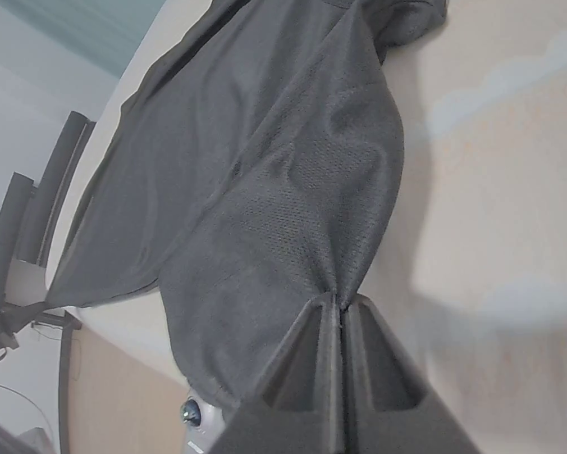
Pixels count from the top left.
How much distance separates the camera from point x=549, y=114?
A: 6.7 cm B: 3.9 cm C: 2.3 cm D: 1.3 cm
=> A: 6.7 cm
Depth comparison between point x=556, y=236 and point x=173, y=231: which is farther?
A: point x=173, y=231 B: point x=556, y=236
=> A: point x=173, y=231
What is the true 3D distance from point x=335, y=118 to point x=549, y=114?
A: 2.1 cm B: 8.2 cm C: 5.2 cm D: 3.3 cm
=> B: 8.2 cm
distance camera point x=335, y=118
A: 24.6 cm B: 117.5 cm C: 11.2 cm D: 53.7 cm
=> C: 11.2 cm
